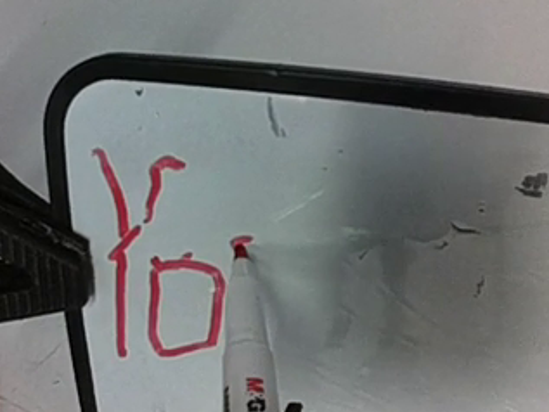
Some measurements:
> Find the distance between the surface at (257, 179) and the camera. Measure in cm.
13.9
> What distance is the surface at (440, 347) from the camera at, in cm?
14.8
> What's the depth of the surface at (198, 38) in this frame, in cm?
42.7
